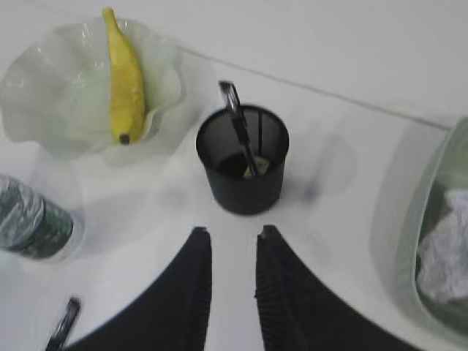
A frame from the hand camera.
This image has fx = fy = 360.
- L/R offset to the bottle near (36, 228) from the tips?
[A] right by 0.174m
[B] left by 0.174m
- B
- How far ahead of the fingertips, along the gripper's axis, is the bottle near (36, 228)?
[A] 0.178m
[B] 0.127m
[C] 0.090m
- A
